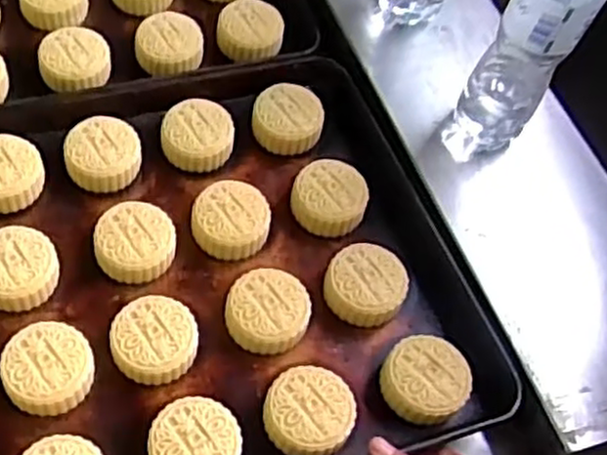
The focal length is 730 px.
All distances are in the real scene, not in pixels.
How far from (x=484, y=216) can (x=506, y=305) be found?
19.0 cm

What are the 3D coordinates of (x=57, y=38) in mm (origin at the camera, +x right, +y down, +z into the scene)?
(-235, -179, 695)

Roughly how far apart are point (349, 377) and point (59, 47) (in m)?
0.410

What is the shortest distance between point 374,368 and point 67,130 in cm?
34.1

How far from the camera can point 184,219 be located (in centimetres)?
63.3

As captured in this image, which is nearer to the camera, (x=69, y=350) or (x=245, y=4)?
(x=69, y=350)

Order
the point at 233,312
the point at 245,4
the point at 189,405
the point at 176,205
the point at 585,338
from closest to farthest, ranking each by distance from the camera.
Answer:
the point at 189,405, the point at 233,312, the point at 176,205, the point at 245,4, the point at 585,338

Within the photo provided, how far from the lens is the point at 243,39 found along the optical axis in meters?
0.738

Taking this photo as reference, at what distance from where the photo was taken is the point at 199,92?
70.2 cm

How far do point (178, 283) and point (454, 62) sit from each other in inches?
14.33

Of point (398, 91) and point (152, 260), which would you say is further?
point (398, 91)

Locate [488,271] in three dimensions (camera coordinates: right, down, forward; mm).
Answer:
(288, 73, 1187)

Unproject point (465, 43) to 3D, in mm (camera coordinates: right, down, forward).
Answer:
(159, -182, 770)

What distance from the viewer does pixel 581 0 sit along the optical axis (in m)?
0.590

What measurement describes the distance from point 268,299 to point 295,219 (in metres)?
0.111

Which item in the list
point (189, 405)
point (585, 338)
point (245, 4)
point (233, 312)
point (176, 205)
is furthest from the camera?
point (585, 338)

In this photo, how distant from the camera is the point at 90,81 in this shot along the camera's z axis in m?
0.688

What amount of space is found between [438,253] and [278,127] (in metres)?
0.185

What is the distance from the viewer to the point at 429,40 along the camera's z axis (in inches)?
30.13

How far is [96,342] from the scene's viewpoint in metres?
0.557

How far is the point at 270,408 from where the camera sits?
0.528 metres

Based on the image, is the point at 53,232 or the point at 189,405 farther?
the point at 53,232

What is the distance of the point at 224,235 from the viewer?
60.7 centimetres
